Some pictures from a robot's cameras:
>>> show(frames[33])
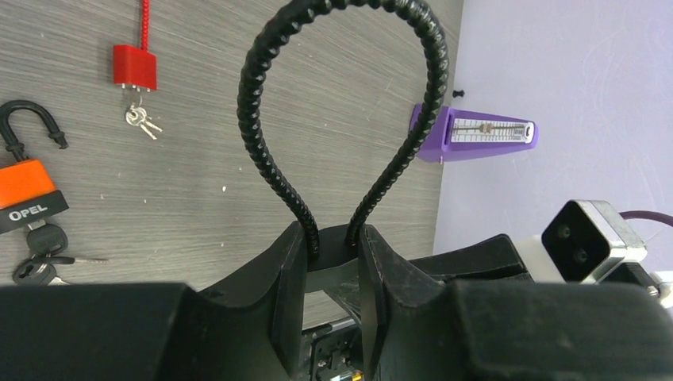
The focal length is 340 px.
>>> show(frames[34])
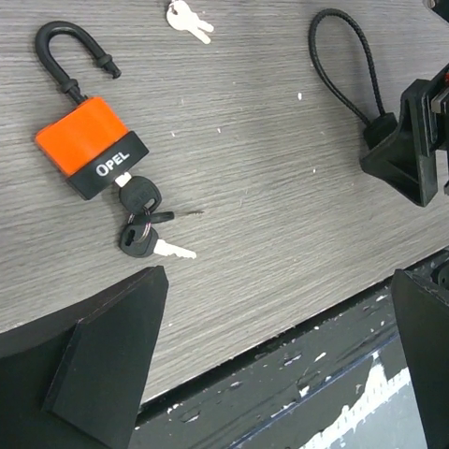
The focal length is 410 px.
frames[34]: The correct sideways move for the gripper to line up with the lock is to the left.
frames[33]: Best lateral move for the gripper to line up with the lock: left.
